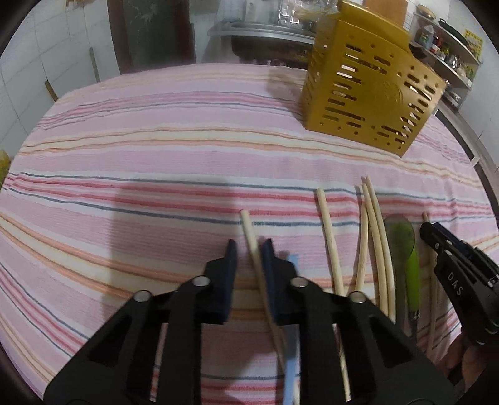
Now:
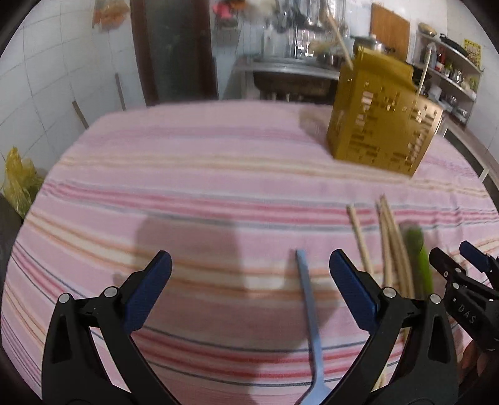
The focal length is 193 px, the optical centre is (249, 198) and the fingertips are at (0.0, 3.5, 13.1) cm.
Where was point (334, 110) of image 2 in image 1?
[309, 70]
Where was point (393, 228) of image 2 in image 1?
[377, 222]
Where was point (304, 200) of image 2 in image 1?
[258, 181]
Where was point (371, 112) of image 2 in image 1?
[355, 73]
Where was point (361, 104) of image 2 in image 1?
[342, 62]
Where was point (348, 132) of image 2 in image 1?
[324, 96]
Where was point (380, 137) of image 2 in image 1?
[366, 104]
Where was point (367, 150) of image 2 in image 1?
[348, 119]
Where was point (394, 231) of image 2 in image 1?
[377, 226]
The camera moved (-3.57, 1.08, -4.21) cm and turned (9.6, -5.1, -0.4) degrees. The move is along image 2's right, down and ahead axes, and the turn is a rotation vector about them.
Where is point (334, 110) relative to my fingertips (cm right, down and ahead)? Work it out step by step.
In image 1: (309, 70)
Lens distortion: too large to triangulate
Estimated depth ≈ 24.7 cm
Right of the camera ≈ 12.7 cm
Down from the camera ≈ -13.3 cm
From the fingertips = (right, down, depth) - fingertips = (12.7, -13.3, 24.7) - (0.0, 3.5, 13.1) = (12.7, -16.8, 11.6) cm
Would closing now pinch that exact spot? no
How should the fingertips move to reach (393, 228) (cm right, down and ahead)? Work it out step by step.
In image 1: (377, 222)
Lens distortion: too large to triangulate
Estimated depth ≈ 16.0 cm
Right of the camera ≈ 15.2 cm
Down from the camera ≈ 3.2 cm
From the fingertips = (right, down, depth) - fingertips = (15.2, 3.2, 16.0) - (0.0, 3.5, 13.1) = (15.2, -0.3, 2.9) cm
Would closing now pinch that exact spot? no
